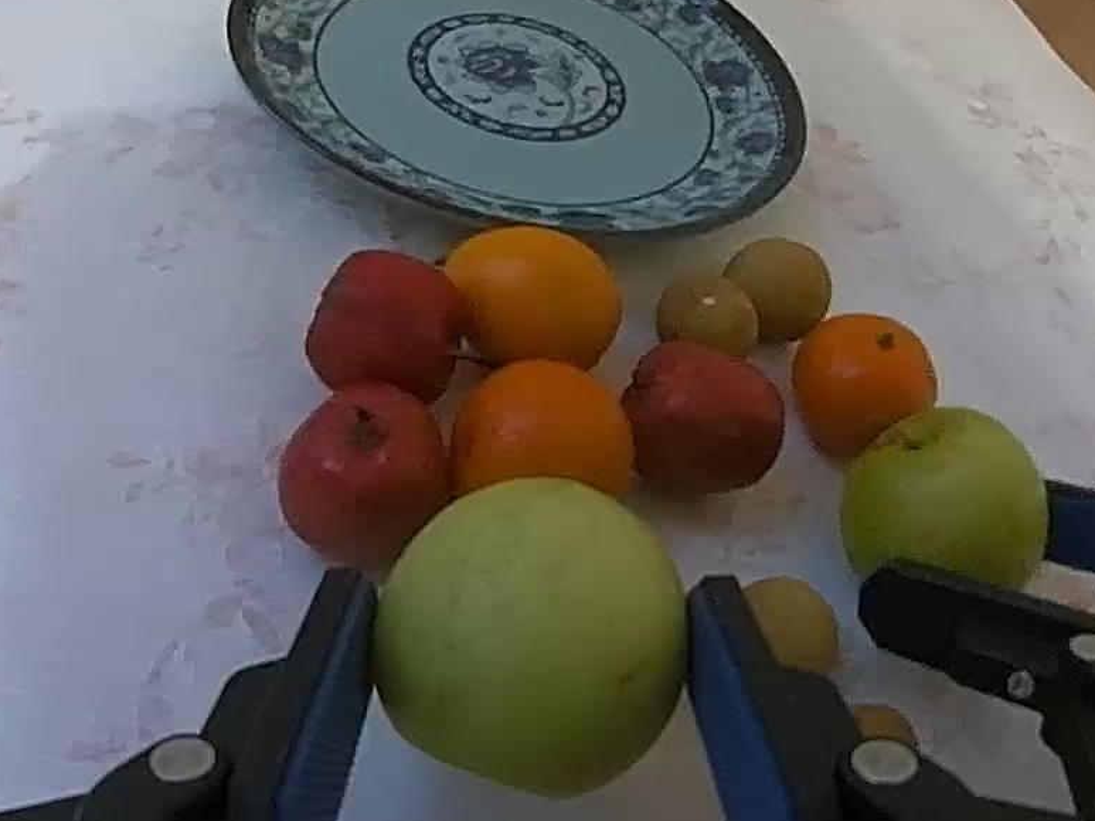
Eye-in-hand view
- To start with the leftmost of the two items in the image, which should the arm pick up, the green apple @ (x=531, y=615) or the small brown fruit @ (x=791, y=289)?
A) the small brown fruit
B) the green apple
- B
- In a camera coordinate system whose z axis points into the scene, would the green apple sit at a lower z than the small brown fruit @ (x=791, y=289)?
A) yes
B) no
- A
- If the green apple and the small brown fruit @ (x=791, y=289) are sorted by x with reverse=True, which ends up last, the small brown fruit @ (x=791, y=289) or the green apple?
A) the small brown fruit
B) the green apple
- B
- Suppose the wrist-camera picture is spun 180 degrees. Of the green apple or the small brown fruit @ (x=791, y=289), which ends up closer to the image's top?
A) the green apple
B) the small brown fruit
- A
